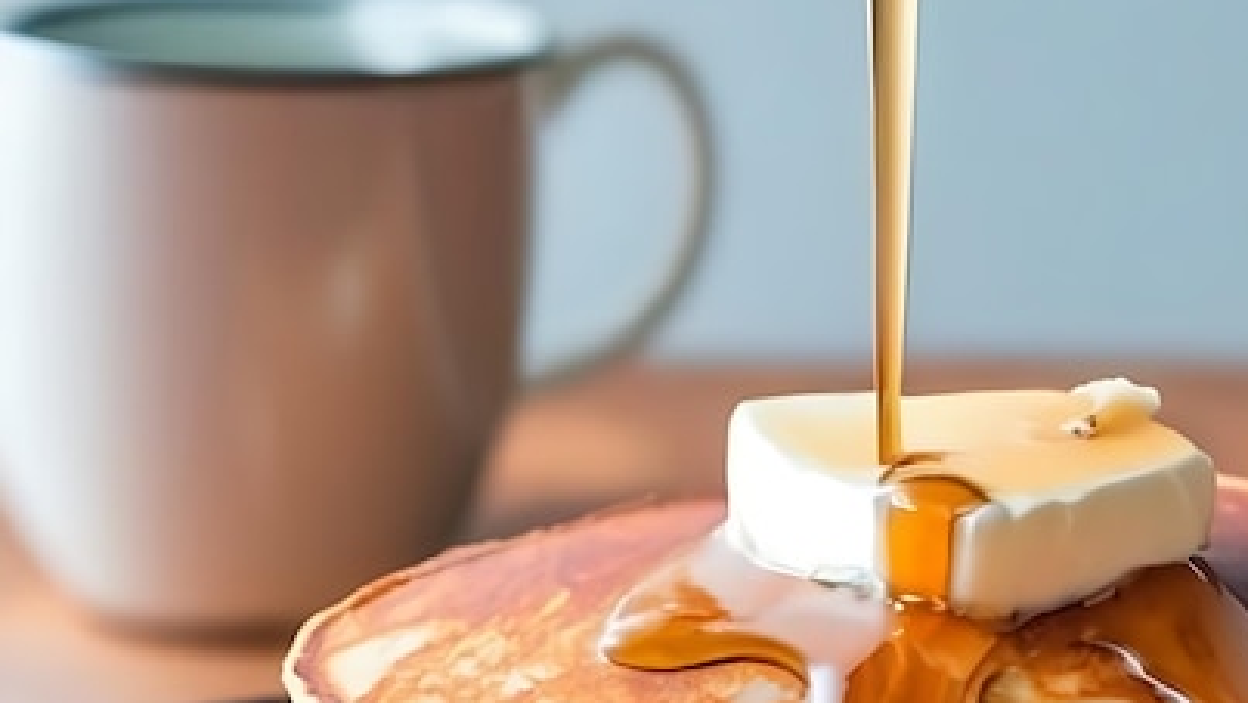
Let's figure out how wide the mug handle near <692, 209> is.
That'd be about 0.03 meters.
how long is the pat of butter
It comes to about 0.05 meters.
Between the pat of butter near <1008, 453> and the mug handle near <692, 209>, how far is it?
Looks like 0.29 meters.
